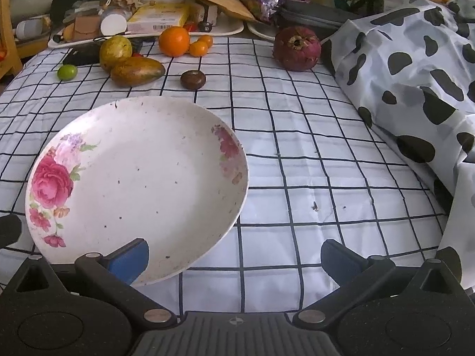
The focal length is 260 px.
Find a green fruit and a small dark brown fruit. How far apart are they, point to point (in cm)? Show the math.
Green fruit: pixel (68, 71), depth ≈ 33.0 cm
Small dark brown fruit: pixel (193, 79), depth ≈ 32.8 cm
Difference in the image plane ≈ 21.3 cm
Depth difference = 33.0 − 32.8 = 0.2 cm
Straight-line distance = √(difference in the image plane² + depth difference²) = √(21.3² + 0.2²) = 21.3 cm
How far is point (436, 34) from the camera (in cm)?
31.9
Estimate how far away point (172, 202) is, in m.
0.22
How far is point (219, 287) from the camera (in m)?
0.19
